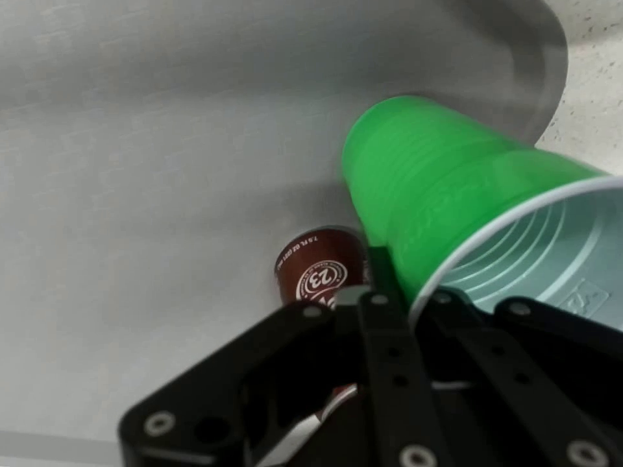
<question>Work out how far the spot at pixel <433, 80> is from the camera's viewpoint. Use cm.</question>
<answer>23.8 cm.</answer>
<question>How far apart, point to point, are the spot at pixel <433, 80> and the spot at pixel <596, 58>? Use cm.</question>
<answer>9.6 cm.</answer>
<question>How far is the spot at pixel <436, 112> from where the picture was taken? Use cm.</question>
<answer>20.2 cm.</answer>
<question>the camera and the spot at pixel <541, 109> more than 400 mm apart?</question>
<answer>No.</answer>
